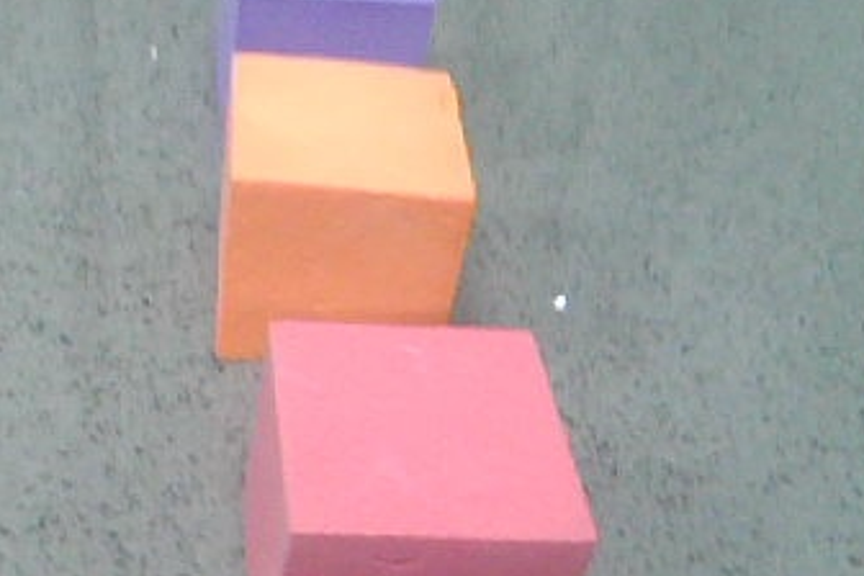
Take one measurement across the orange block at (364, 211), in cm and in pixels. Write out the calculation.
Real span ≈ 6.3 cm
Endpoints: (222, 205), (471, 217)
Apparent span = √((471 - 222)² + (217 - 205)²) = 249 px
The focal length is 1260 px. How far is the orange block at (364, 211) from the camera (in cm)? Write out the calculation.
Distance = focal length × real span / apparent span = 1260 × 6.3 / 249 = 31.9 cm
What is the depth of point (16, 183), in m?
0.406
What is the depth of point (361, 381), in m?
0.268
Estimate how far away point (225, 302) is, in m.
0.342
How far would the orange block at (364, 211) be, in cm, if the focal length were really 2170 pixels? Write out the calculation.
Distance = focal length × real span / apparent span = 2170 × 6.3 / 249 = 54.9 cm
